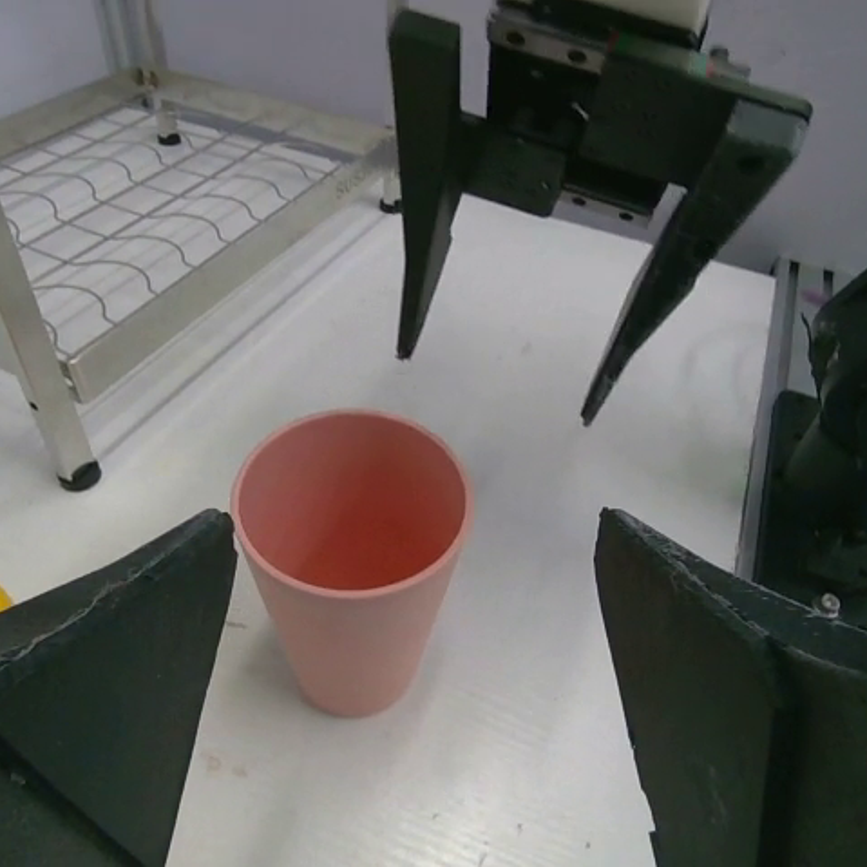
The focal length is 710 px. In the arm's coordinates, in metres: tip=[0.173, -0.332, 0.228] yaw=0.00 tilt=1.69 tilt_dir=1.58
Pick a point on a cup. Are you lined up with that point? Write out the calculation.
Cup: at (353, 500)
Where the gripper would land, going straight down: (385, 845)
Offset right in the picture ~ -0.022 m
Offset up in the picture ~ 0.113 m
Picture right, in the arm's axes = (cos(yaw), sin(yaw)) = (cos(0.00), sin(0.00)) = (1.000, 0.000)
Picture up, in the arm's axes = (-sin(yaw), cos(yaw)) = (0.000, 1.000)
Move = offset right * picture right + offset up * picture up = -0.022 * (1.000, 0.000) + 0.113 * (0.000, 1.000) = (-0.022, 0.113) m
Goal = tip + move = (0.173, -0.332) + (-0.022, 0.113) = (0.151, -0.219) m
Length of the move = sqrt((-0.022)**2 + 0.113**2) = 0.115 m
Lined up (within 0.02 m)? 0.115 >= 0.02, so no
